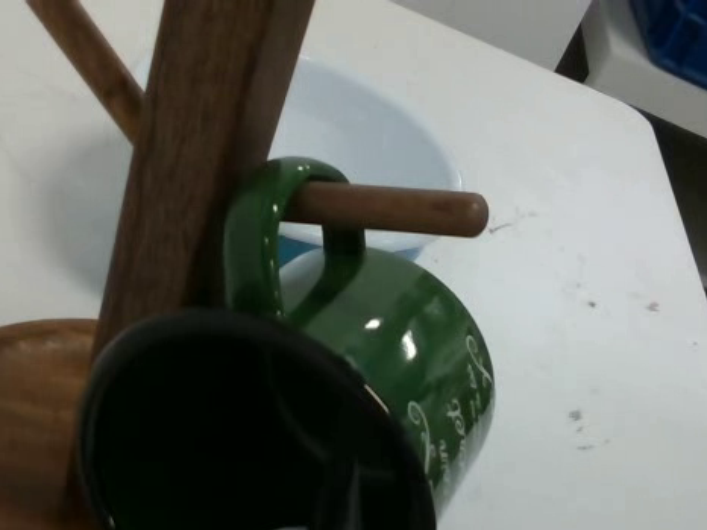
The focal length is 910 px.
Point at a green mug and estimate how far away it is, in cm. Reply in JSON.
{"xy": [381, 312], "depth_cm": 22.2}
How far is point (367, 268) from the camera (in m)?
0.236
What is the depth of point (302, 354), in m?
0.190
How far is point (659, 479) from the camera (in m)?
0.432
